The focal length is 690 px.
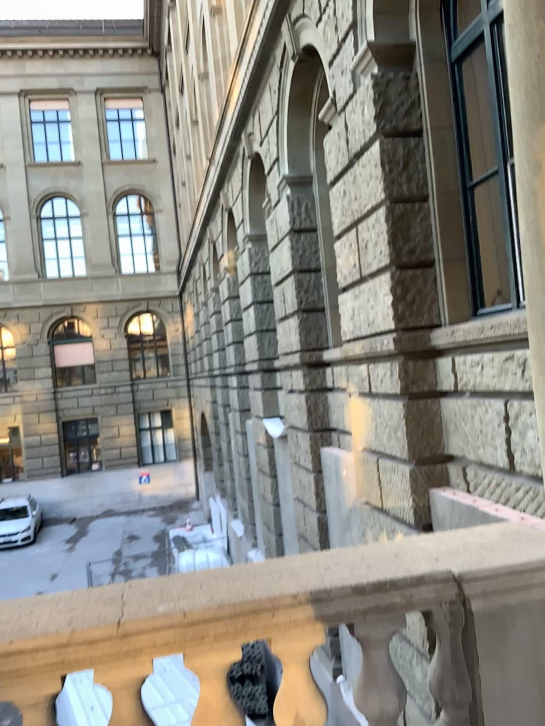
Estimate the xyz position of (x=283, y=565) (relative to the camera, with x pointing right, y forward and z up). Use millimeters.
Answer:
(30, 1874, -546)

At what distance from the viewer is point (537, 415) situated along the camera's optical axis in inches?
82.8

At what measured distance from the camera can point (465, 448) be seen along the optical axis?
4622 mm

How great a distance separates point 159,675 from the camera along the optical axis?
5.90 ft

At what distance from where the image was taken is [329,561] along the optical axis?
1892 mm

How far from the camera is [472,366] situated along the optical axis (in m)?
4.50

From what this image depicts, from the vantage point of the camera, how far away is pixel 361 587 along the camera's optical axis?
5.90ft

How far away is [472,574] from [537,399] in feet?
1.92

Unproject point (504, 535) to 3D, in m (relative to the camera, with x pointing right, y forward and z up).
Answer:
(0.67, 1.99, -0.50)

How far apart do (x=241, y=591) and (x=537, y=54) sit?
5.70 feet

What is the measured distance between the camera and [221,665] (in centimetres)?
183

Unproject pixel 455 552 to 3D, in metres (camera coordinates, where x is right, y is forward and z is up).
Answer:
(0.50, 1.90, -0.52)

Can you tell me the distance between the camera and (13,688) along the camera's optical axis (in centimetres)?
172

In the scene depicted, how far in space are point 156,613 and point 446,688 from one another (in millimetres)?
857

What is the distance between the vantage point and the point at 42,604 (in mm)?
1768
